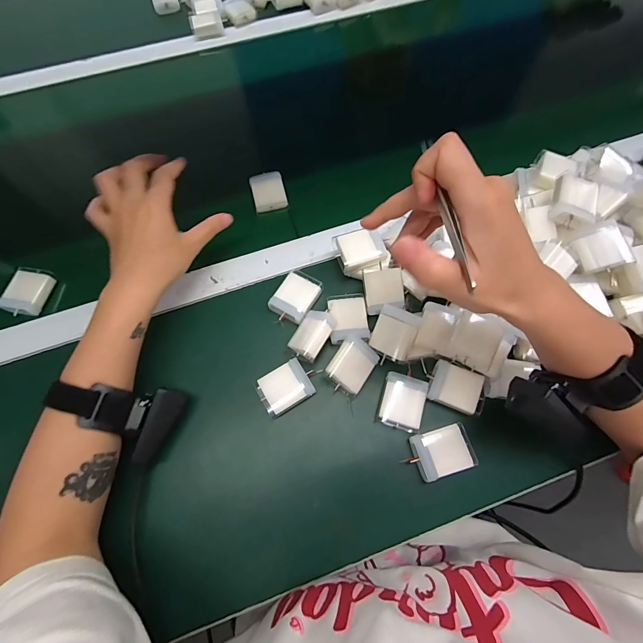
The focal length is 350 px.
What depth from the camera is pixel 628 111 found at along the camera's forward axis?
3.609ft

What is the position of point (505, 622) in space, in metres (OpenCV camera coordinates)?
(0.115, 0.187, 0.215)

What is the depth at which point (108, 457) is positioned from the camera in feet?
0.935

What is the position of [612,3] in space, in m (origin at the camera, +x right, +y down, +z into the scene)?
(0.876, -0.960, 1.041)

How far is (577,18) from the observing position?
1144mm

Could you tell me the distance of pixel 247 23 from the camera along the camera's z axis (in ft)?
1.925

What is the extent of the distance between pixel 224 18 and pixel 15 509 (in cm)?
71.8

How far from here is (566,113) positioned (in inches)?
50.05

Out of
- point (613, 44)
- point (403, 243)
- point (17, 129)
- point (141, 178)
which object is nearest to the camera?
point (403, 243)

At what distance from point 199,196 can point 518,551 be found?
1.431m

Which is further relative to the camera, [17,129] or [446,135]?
[17,129]

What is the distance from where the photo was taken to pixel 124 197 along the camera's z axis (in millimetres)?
329

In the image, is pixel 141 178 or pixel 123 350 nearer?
pixel 123 350

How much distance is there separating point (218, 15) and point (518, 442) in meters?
0.751

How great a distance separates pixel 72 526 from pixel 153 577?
0.084 meters

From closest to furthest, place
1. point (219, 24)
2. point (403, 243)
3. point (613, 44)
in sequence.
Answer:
point (403, 243)
point (219, 24)
point (613, 44)

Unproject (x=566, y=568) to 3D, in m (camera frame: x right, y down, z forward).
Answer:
(0.181, 0.182, 0.255)

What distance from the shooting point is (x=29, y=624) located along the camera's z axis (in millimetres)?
193

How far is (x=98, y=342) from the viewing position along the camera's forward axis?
29.2 cm

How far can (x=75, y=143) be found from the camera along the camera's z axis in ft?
4.020

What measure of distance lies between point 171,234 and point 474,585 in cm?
37.9

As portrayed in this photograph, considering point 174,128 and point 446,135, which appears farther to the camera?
point 174,128

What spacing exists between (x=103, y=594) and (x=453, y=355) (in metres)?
0.327
